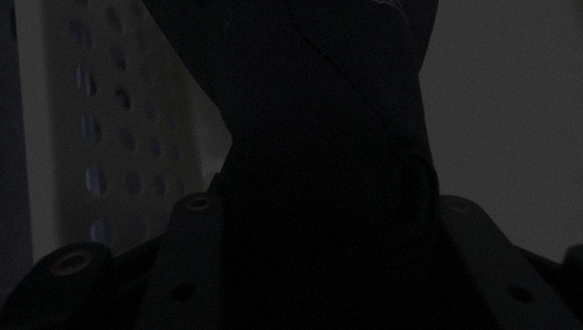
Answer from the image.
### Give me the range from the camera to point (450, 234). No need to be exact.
7 centimetres

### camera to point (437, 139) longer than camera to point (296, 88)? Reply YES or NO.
YES

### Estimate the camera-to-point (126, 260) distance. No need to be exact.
7 centimetres

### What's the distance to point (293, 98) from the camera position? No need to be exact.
7 centimetres

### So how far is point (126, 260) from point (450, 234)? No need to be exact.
7 centimetres

